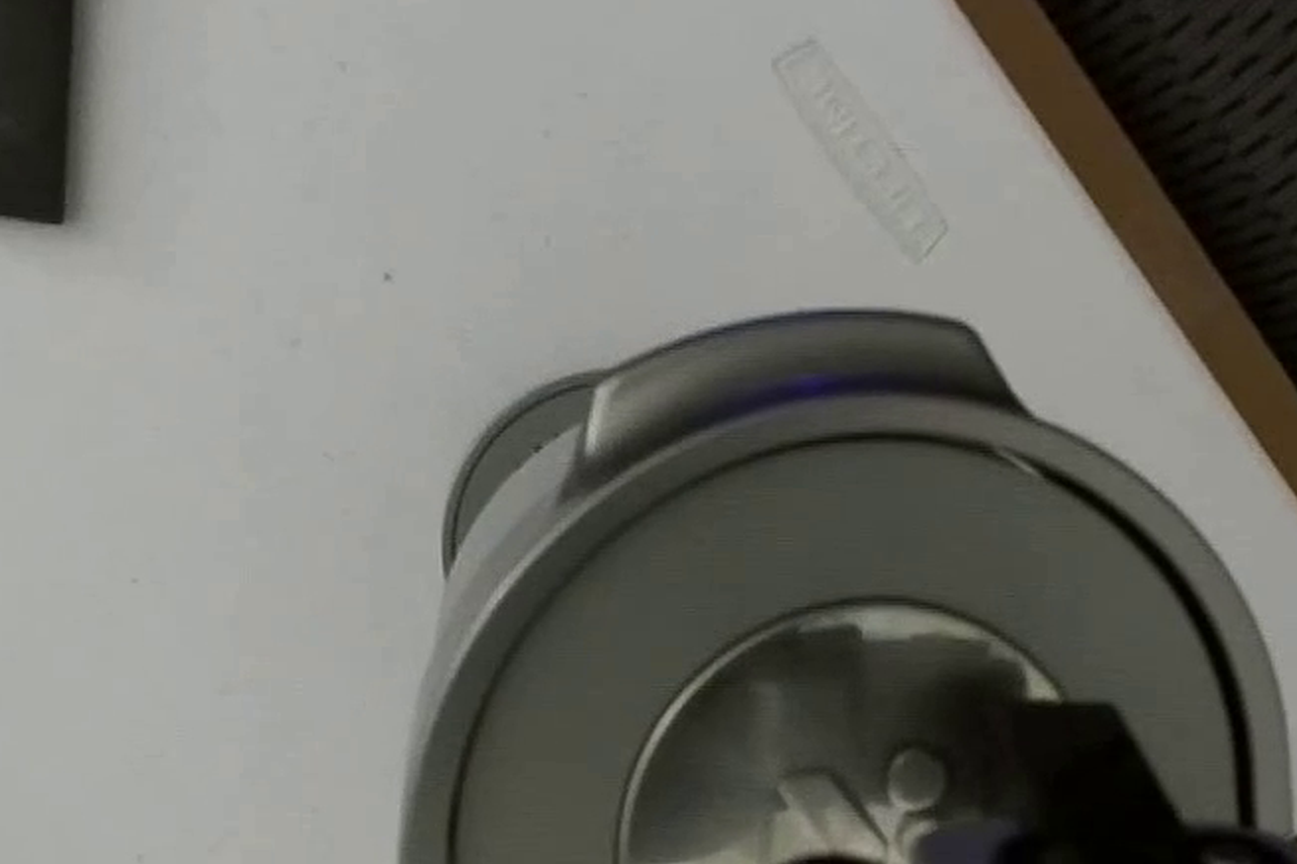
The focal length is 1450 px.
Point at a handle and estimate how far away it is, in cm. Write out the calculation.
Location: (821, 350)
Edge pixels: (587, 418), (982, 345)
Size in the image = √((982 − 587)² + (418 − 345)²) = 402 px
Physical size ≈ 5.0 cm
Distance = focal length × physical size ÷ size in the image = 1450 × 5.0 ÷ 402 = 18.0 cm
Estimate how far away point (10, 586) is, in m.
0.448
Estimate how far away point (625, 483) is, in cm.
17.2
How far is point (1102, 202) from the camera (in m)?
0.521
